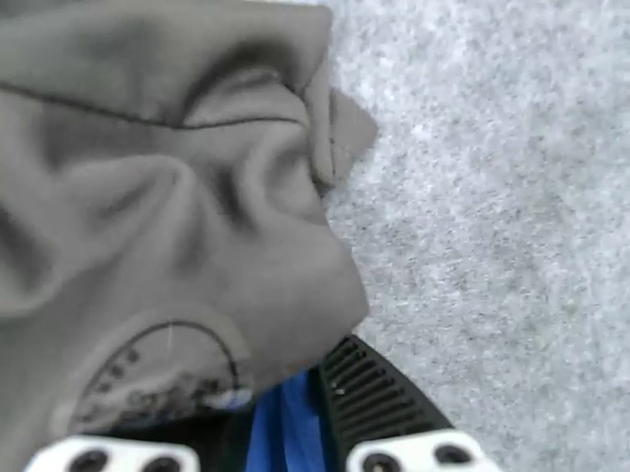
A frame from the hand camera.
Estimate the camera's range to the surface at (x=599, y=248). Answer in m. Maybe 0.128 metres.
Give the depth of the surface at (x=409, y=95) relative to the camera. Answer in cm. The camera is 11.0 centimetres from the surface at (x=409, y=95).
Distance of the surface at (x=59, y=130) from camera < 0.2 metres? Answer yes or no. yes
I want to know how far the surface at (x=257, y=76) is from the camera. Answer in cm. Around 10.2 centimetres.
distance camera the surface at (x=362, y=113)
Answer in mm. Maybe 110 millimetres.
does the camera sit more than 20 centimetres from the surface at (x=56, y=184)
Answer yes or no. no
